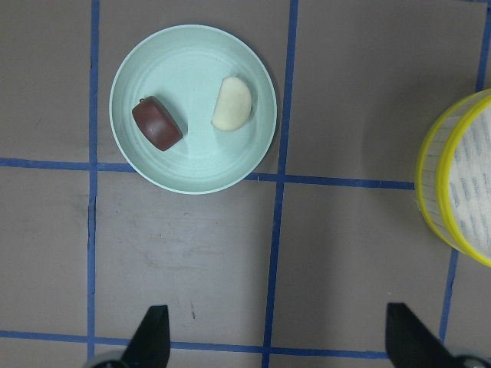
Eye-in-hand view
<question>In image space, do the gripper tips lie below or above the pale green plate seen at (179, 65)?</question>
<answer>In the picture, the gripper tips are below the pale green plate seen at (179, 65).</answer>
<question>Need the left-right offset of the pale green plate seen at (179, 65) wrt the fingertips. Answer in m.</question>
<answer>Best guess: 0.097 m to the left.</answer>
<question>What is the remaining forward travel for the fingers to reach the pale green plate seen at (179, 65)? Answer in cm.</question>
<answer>30.1 cm along the approach axis.</answer>
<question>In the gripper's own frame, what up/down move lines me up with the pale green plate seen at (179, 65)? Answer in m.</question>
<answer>Shift 0.176 m up.</answer>
